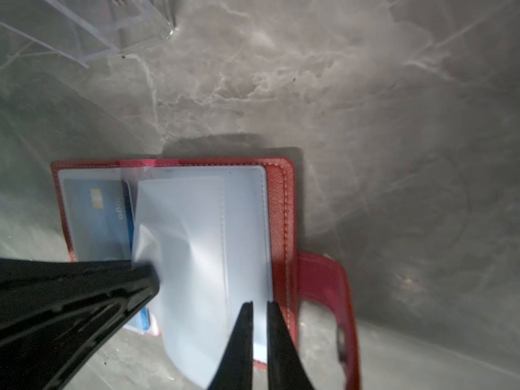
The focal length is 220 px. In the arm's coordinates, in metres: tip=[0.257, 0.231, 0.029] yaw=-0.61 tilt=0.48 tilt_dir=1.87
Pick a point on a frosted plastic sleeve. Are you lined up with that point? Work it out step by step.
Frosted plastic sleeve: at (188, 236)
Spot straight below the gripper: (263, 297)
Offset right in the picture ≈ -0.040 m
Offset up in the picture ≈ 0.024 m
Picture right, in the arm's axes = (cos(yaw), sin(yaw)) = (cos(-0.61), sin(-0.61)) = (0.820, -0.573)
Picture up, in the arm's axes = (-sin(yaw), cos(yaw)) = (0.573, 0.820)
Move = offset right · picture right + offset up · picture up = -0.040 · (0.820, -0.573) + 0.024 · (0.573, 0.820) = (-0.019, 0.043) m
Goal = tip + move = (0.257, 0.231) + (-0.019, 0.043) = (0.238, 0.274) m
Distance to move = √((-0.019)² + 0.043²) = 0.047 m
Lined up (within 0.02 m)? 0.047 ≥ 0.02, so no
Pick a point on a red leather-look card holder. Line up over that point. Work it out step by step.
Red leather-look card holder: at (279, 209)
Spot straight below the gripper: (263, 297)
Offset right in the picture ≈ 0.007 m
Offset up in the picture ≈ 0.041 m
Picture right, in the arm's axes = (cos(yaw), sin(yaw)) = (cos(-0.61), sin(-0.61)) = (0.820, -0.573)
Picture up, in the arm's axes = (-sin(yaw), cos(yaw)) = (0.573, 0.820)
Move = offset right · picture right + offset up · picture up = 0.007 · (0.820, -0.573) + 0.041 · (0.573, 0.820) = (0.029, 0.030) m
Goal = tip + move = (0.257, 0.231) + (0.029, 0.030) = (0.286, 0.261) m
Distance to move = √(0.029² + 0.030²) = 0.042 m
Lined up before the move (within 0.02 m)? 0.042 ≥ 0.02, so no
